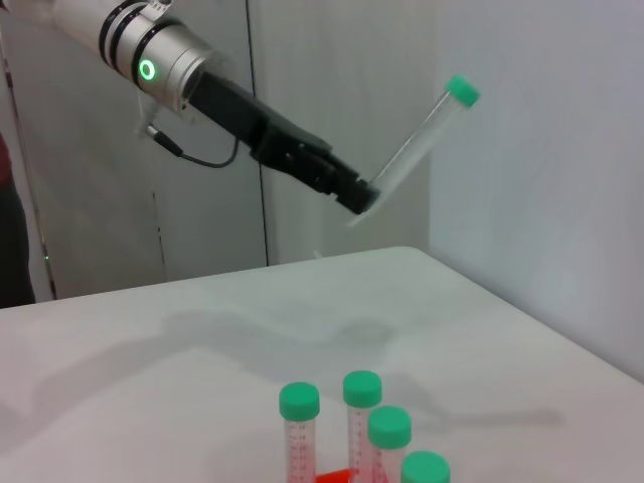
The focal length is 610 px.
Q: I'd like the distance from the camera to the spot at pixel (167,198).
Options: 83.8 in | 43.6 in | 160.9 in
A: 83.8 in
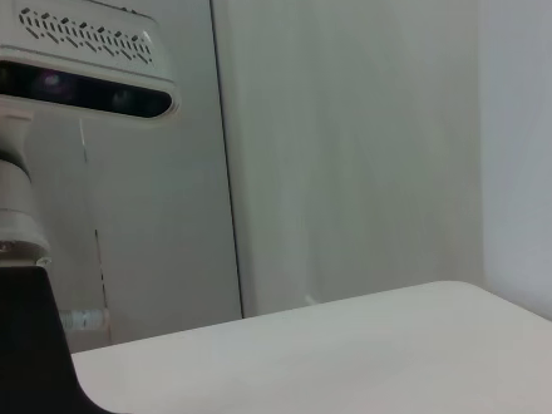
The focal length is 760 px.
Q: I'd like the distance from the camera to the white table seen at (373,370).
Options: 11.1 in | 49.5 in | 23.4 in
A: 23.4 in
